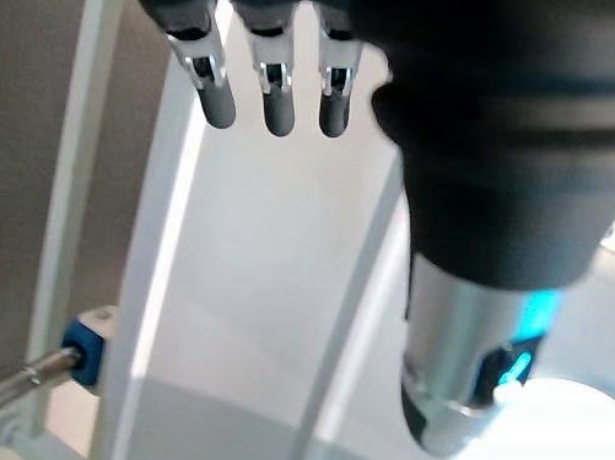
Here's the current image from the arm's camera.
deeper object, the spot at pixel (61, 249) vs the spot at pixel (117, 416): The spot at pixel (61, 249).
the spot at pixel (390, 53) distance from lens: 6.0 centimeters.
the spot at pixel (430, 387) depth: 7.7 centimeters.
